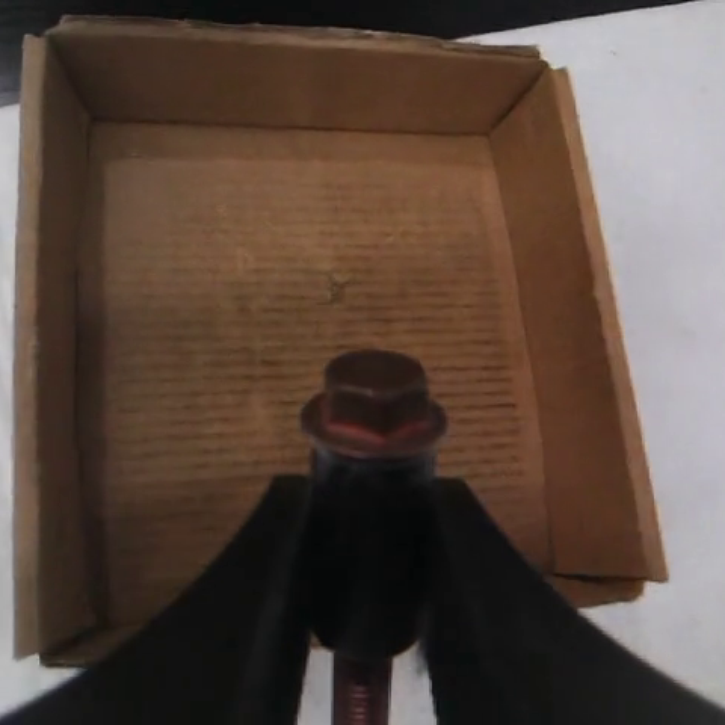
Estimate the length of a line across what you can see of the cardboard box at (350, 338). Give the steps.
True size: about 15.5 cm
Edges: (15, 342), (622, 335)
Size in pixels = sqrt((622 - 15)^2 + (342 - 335)^2) = 607 px
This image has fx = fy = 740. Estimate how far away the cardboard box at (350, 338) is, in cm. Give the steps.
Depth = focal length * true size / size in pixels = 740 * 15.5 / 607 = 18.9 cm
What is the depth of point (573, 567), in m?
0.215
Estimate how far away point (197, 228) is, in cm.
22.6
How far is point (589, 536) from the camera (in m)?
0.209
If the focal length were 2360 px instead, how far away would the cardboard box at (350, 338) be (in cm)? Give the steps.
Depth = focal length * true size / size in pixels = 2360 * 15.5 / 607 = 60.3 cm
